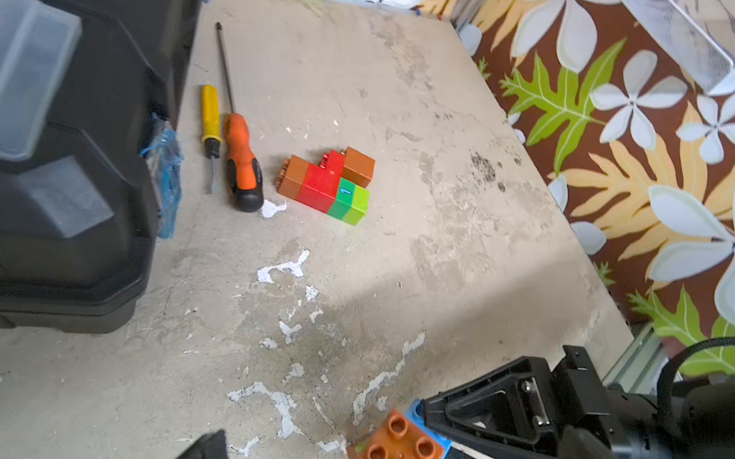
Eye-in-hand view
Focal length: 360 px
**Question:** When you look at this picture and think about how far things are from the camera, which would you say is nearer, the point at x=532, y=126 or the point at x=417, y=289? Format: JSON
**Answer:** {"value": "point at x=417, y=289"}

**Question:** Quick one: the point at x=614, y=356 nearer the lens than the point at x=161, y=310? Format: JSON
**Answer:** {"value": false}

**Question:** Report the depth value at the point at x=607, y=434. I need it in cm. Format: JSON
**Answer:** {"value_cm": 17.8}

**Question:** What's the depth of the point at x=147, y=379 in this frame? I need it in cm. Format: JSON
**Answer:** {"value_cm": 29.2}

**Question:** How far does the camera sit from the point at x=290, y=405? I need it in cm. Format: JSON
**Answer:** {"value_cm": 32.5}

